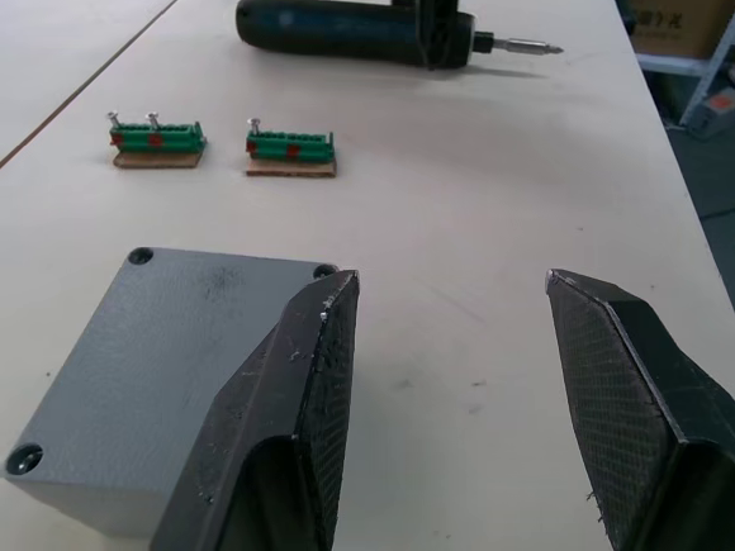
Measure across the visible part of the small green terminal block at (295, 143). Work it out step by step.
Real span ~ 4.7 cm
Edges: (248, 137), (333, 149)
Apparent span = sqrt((333 - 248)**2 + (149 - 137)**2) = 86 px
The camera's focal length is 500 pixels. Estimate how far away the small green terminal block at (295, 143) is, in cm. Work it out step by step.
Depth = focal length * real span / apparent span = 500 * 4.7 / 86 = 27.3 cm
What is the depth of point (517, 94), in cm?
35.6
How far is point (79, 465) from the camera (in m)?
0.120
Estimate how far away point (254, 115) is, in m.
0.315
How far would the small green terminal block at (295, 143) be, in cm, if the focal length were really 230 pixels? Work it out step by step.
Depth = focal length * real span / apparent span = 230 * 4.7 / 86 = 12.6 cm
